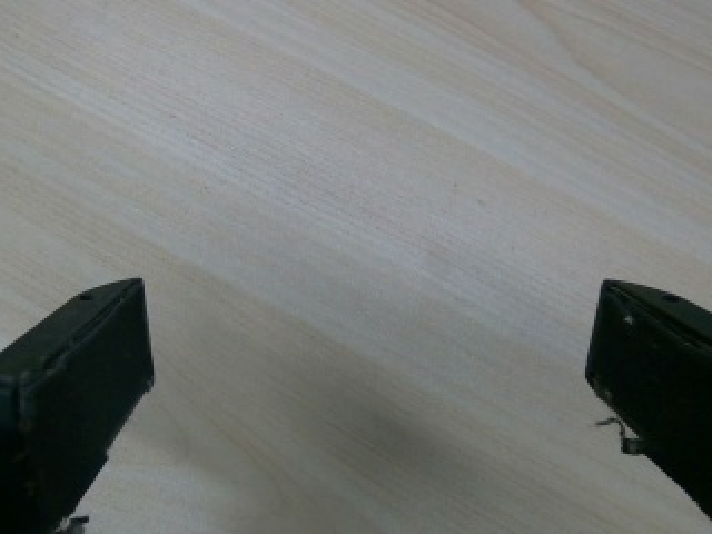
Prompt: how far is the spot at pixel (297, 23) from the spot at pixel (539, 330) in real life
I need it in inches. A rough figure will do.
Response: 5

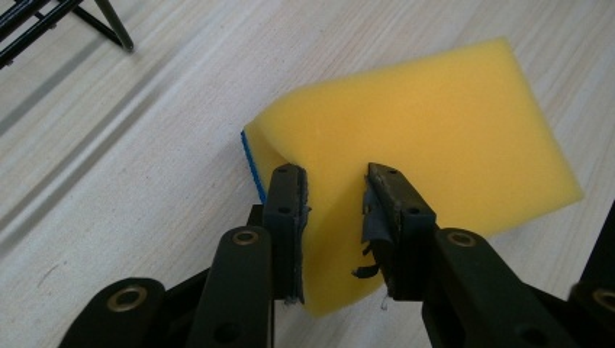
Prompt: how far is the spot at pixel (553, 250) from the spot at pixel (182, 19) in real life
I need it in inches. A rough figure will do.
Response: 8

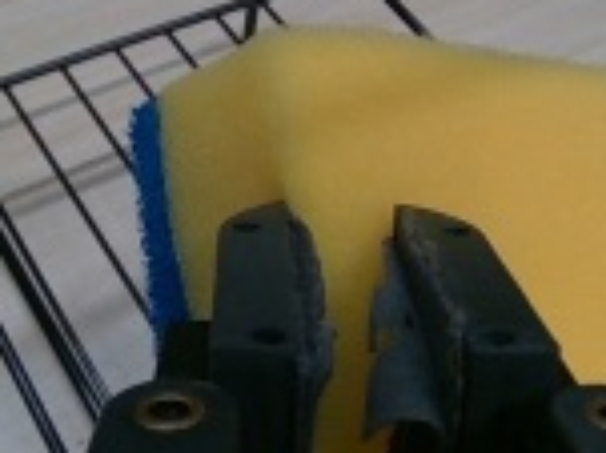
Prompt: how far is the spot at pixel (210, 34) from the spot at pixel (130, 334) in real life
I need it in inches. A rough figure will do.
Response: 5

